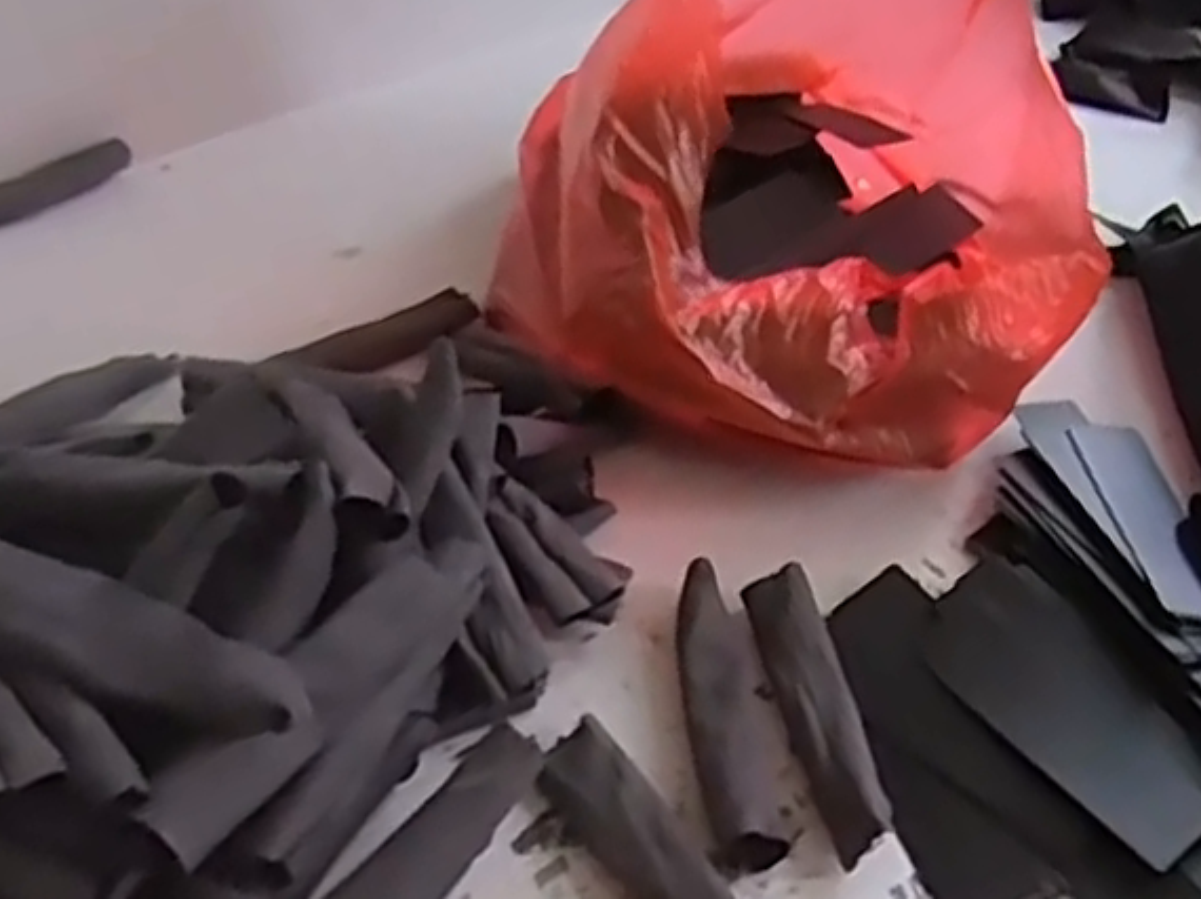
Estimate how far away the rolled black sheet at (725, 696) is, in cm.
61.0
